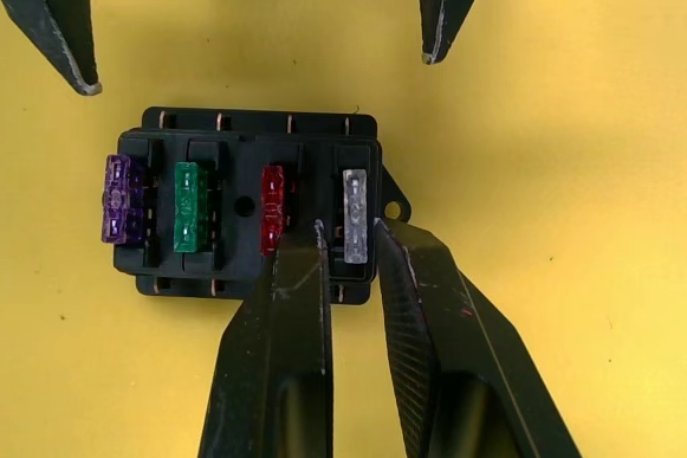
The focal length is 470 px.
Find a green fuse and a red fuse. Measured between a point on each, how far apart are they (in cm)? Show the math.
Green fuse: at (192, 195), depth ≈ 11.2 cm
Red fuse: at (273, 175), depth ≈ 11.1 cm
Offset across the image ≈ 2.0 cm
Depth offset = 11.2 - 11.1 = 0.1 cm
Distance = √(offset across the image² + depth offset²) = √(2.0² + 0.1²) = 2.0 cm
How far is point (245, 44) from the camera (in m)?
0.13
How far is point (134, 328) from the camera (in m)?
0.13
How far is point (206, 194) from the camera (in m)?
0.12
